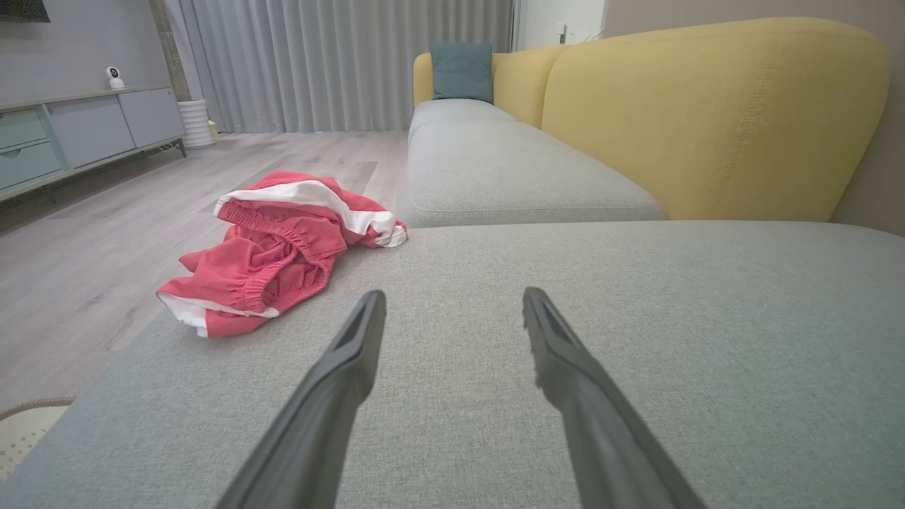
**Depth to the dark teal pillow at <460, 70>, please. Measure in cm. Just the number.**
251.3

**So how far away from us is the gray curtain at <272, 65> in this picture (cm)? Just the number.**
321.2

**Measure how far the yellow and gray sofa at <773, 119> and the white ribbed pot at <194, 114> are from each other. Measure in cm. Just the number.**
351.0

